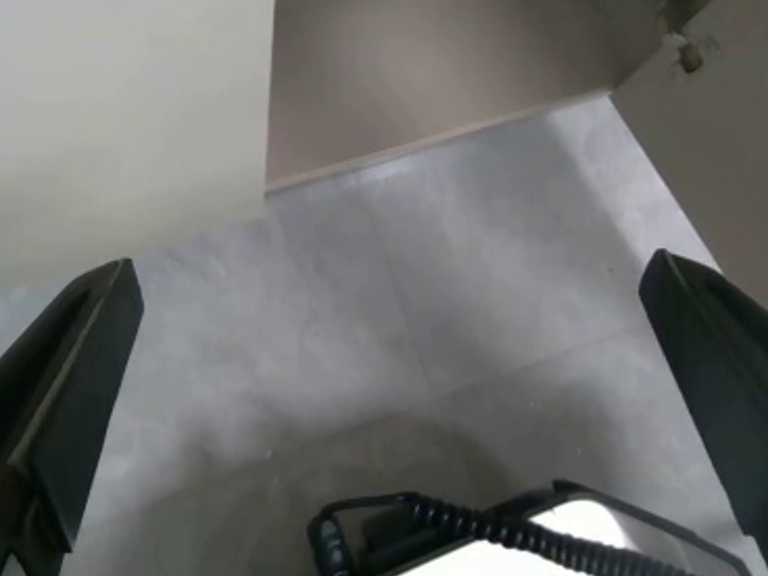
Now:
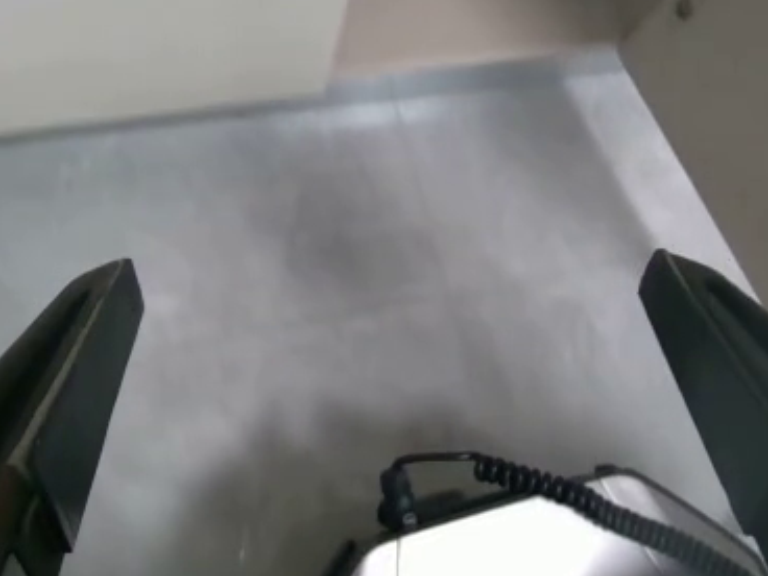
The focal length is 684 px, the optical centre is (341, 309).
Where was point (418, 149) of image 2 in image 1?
[384, 227]
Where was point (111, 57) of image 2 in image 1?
out of view
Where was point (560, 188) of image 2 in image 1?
[553, 248]
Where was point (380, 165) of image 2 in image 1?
[343, 255]
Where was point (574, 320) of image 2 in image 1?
[581, 403]
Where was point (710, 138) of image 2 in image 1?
[730, 213]
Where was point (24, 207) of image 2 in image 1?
out of view
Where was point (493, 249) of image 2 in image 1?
[482, 335]
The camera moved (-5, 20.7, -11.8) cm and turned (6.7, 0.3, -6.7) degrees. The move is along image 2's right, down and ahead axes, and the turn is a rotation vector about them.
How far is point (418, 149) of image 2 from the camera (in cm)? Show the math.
Same point in image 1: (384, 227)
Lens distortion: small
Without the rotation = (384, 227) rotated by (-6.7, -0.3, 6.7) degrees = (385, 313)
Disparity in y = 313 - 149 = 164 px
Pixels from centre = 313 - 309 = 4 px
Depth = (focal length · move down - pixels from centre · move ahead) / disparity = (684 · 20.7 - 4 · (-11.8)) / 164 = (14158.8 - (-47.2)) / 164 = 14206 / 164 = 86.6 cm
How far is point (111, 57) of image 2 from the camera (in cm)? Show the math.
Same point in image 1: out of view, so can't triangulate
Depth by eye ≈ 60.5 cm
